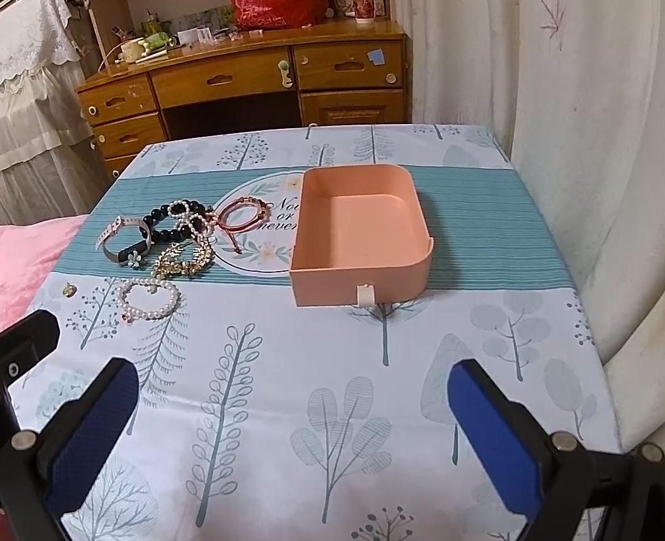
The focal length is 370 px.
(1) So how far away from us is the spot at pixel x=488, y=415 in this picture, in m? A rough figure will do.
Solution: Looks like 0.09 meters.
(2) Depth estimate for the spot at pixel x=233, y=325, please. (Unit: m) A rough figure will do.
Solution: Around 0.34 meters.
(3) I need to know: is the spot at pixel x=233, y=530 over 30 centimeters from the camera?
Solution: No
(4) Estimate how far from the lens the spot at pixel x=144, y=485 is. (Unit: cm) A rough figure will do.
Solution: It's 23 centimeters away.
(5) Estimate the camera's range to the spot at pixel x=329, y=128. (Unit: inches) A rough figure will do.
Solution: It's 24 inches away.
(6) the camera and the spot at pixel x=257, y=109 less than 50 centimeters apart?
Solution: No
